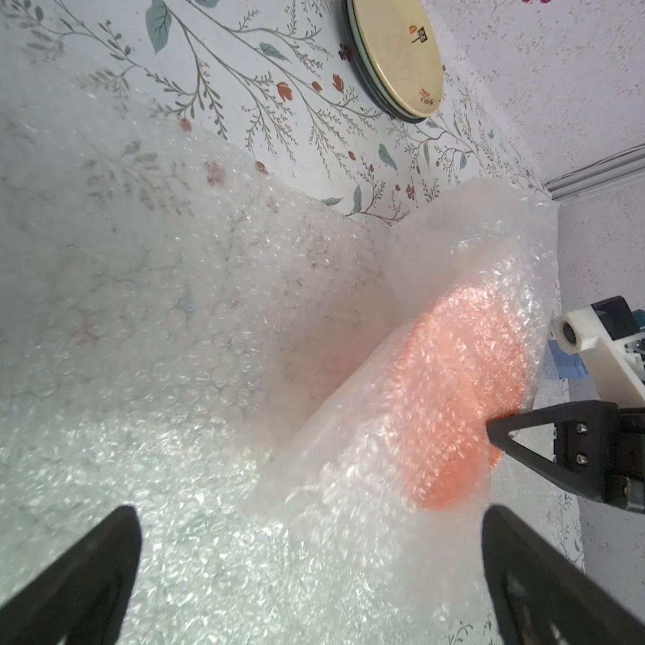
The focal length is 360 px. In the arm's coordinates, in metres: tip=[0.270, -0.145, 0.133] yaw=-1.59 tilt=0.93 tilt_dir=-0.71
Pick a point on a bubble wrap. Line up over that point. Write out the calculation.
Bubble wrap: at (422, 466)
Going straight down, the gripper lands at: (164, 461)
Gap right in the image ≈ 0.141 m
Gap up in the image ≈ -0.011 m
Image right, in the arm's axes = (cos(yaw), sin(yaw)) = (cos(-1.59), sin(-1.59)) = (-0.019, -1.000)
Image up, in the arm's axes = (-sin(yaw), cos(yaw)) = (1.000, -0.019)
Move = gap right × image right + gap up × image up = 0.141 × (-0.019, -1.000) + (-0.011) × (1.000, -0.019) = (-0.014, -0.141) m
Goal = tip + move = (0.270, -0.145) + (-0.014, -0.141) = (0.256, -0.286) m
Distance to move = √((-0.014)² + (-0.141)²) = 0.142 m
Lined up before moving (within 0.02 m)? 0.142 ≥ 0.02, so no
